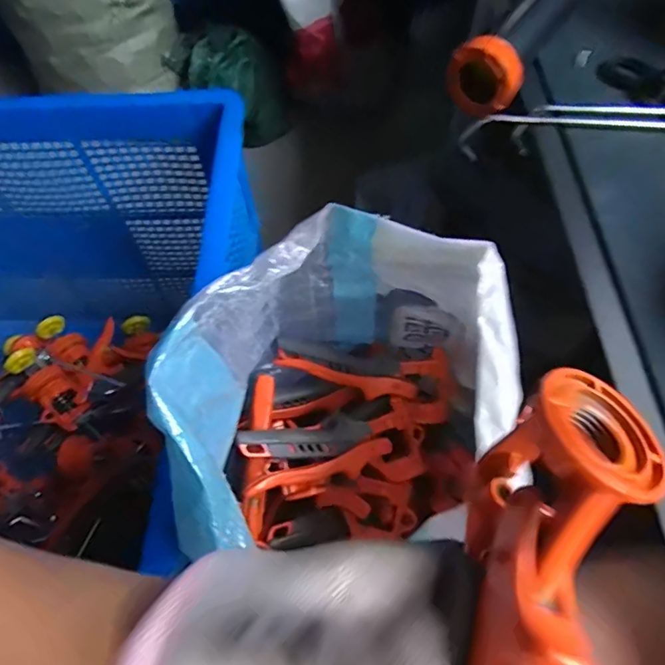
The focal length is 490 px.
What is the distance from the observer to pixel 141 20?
1.184m

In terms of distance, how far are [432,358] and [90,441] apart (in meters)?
0.562

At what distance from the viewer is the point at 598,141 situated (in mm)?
444

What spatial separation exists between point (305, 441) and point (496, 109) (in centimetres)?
36.2

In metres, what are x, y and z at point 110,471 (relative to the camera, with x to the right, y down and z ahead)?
(-0.359, 0.225, 0.797)

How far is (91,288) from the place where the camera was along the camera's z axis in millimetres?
931

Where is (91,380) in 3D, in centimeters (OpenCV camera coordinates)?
(-38.6, 7.7, 79.1)

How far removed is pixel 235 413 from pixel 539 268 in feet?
2.017

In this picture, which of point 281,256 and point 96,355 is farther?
point 96,355

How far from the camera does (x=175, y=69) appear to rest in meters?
1.358

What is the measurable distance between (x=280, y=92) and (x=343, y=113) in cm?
24.9

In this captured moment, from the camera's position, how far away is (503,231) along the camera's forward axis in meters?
0.820

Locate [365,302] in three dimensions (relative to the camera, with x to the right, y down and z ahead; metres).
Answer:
(0.032, -0.029, 0.482)

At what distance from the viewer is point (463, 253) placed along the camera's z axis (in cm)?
36.3

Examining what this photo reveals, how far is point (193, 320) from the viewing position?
0.335m

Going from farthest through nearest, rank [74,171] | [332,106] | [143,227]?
[332,106], [143,227], [74,171]

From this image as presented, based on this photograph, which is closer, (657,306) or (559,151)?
(657,306)

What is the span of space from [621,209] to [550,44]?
226 mm

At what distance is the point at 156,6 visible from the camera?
1192 millimetres

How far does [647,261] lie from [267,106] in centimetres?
119.7

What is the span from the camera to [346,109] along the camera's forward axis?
1.197 m

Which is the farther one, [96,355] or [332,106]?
[332,106]

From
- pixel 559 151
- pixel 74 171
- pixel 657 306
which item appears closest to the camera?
pixel 657 306
